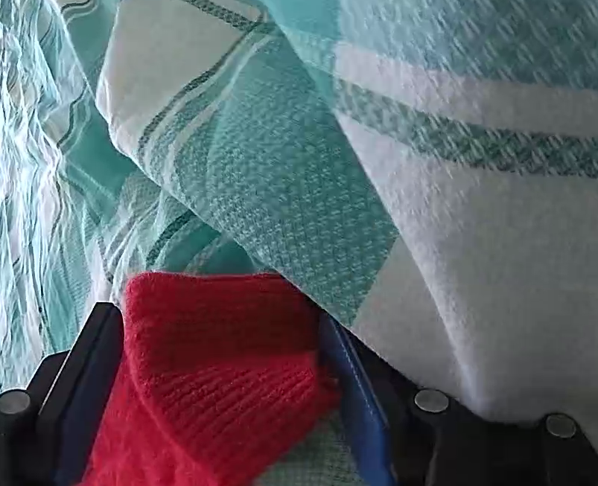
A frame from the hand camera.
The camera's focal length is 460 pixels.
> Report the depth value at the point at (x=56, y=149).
about 0.315 metres
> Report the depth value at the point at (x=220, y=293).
about 0.121 metres
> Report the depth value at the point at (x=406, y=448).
about 0.076 metres
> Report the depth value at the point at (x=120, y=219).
about 0.235 metres
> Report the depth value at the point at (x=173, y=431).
about 0.111 metres
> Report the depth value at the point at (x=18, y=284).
about 0.518 metres
